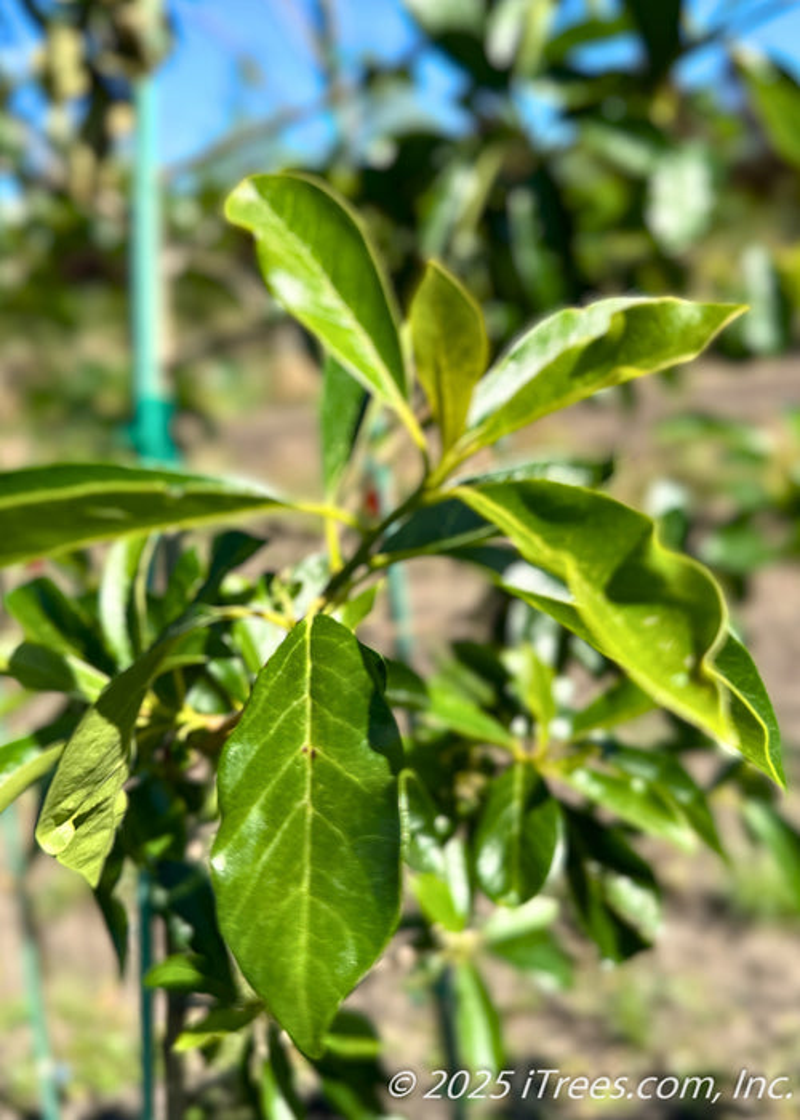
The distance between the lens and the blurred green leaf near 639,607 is 15.4 inches.
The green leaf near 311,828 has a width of 1.9 inches.
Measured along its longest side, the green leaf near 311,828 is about 4.6 inches.
